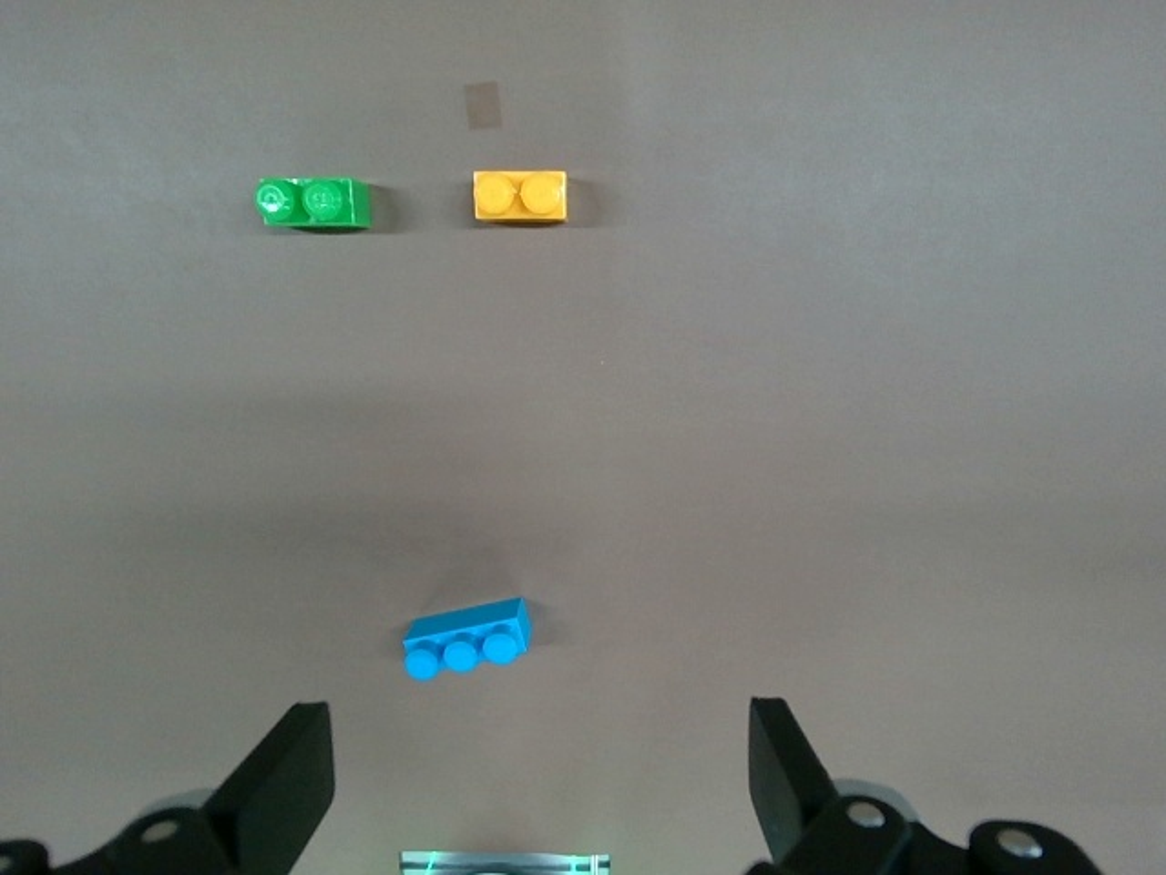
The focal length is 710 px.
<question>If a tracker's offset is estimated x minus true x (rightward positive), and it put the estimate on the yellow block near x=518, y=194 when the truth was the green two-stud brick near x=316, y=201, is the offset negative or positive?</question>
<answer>positive</answer>
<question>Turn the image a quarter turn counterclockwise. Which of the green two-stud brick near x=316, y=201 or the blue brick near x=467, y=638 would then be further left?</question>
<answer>the green two-stud brick</answer>
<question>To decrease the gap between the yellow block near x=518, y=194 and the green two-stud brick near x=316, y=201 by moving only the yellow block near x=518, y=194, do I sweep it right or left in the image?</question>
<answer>left</answer>
